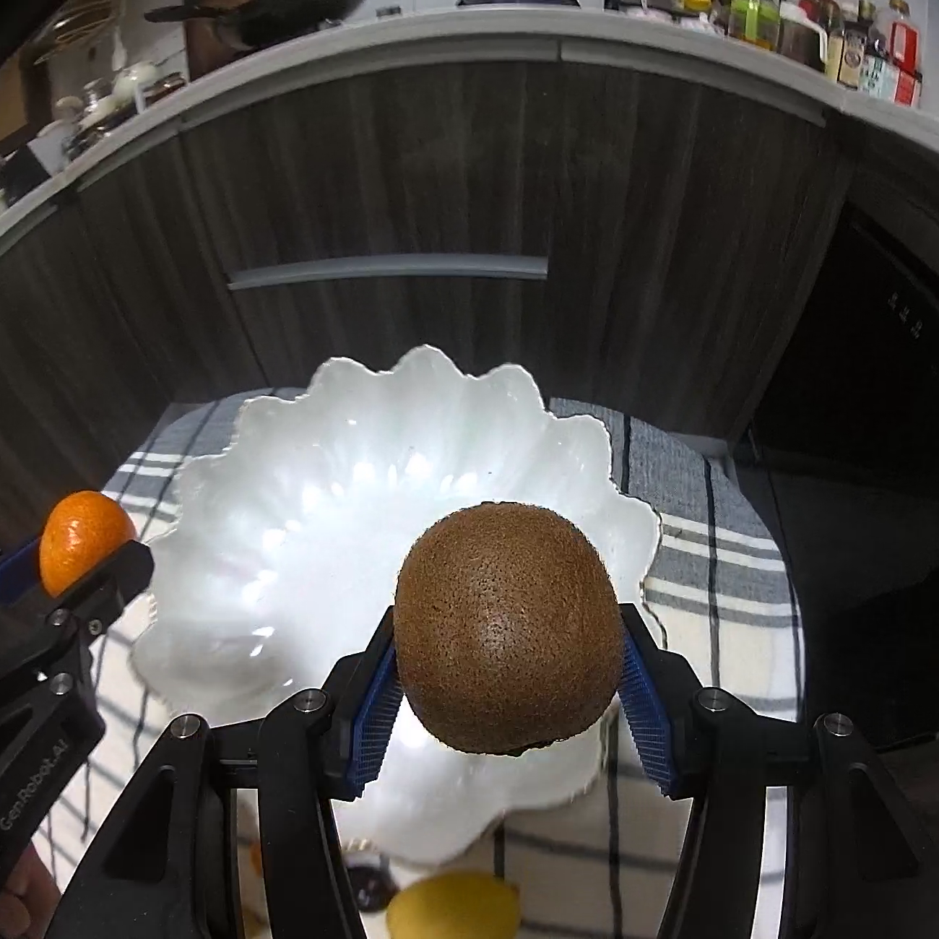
breadth of the brown kiwi located at (x=507, y=625) (cm)	5.2
